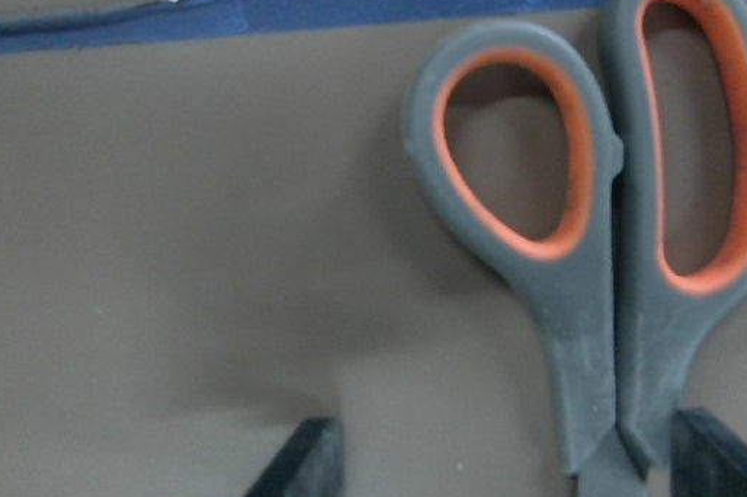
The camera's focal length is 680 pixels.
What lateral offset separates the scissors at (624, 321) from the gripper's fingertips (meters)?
right: 0.024 m
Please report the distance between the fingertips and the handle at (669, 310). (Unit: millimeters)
51 mm
